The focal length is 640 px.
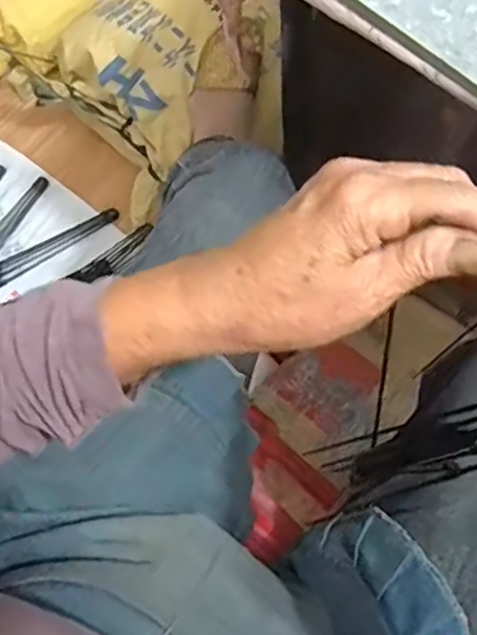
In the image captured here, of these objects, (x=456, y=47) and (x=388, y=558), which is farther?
(x=388, y=558)

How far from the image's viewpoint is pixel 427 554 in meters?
0.449

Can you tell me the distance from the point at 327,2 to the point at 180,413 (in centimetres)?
28.4

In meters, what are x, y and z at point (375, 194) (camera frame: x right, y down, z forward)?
(0.051, -0.046, 0.231)

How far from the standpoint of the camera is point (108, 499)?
43.3cm

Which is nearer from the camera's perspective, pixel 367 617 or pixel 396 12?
pixel 396 12

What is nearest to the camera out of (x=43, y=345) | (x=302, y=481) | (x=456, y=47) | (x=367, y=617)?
(x=43, y=345)

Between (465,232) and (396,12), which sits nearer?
(465,232)

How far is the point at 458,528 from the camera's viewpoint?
0.443 meters

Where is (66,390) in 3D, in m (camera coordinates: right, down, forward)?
(-0.071, 0.029, 0.274)

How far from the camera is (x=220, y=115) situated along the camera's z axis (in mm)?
958

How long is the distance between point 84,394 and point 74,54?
0.858 meters

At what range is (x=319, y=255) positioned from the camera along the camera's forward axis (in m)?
0.235

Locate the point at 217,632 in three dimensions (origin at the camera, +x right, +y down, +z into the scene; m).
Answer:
(-0.010, 0.158, 0.336)

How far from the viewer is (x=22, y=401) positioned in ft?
0.892

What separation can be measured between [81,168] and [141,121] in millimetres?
278

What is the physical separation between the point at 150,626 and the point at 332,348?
0.771 m

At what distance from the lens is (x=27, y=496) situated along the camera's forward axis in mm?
435

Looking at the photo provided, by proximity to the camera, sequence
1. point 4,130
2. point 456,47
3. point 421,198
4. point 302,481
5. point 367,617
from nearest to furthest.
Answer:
1. point 421,198
2. point 456,47
3. point 367,617
4. point 302,481
5. point 4,130

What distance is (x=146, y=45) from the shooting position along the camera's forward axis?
92.4cm

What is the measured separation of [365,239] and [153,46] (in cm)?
78.9

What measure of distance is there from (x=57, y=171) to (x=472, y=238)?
43.42 inches

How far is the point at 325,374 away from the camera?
1.057m
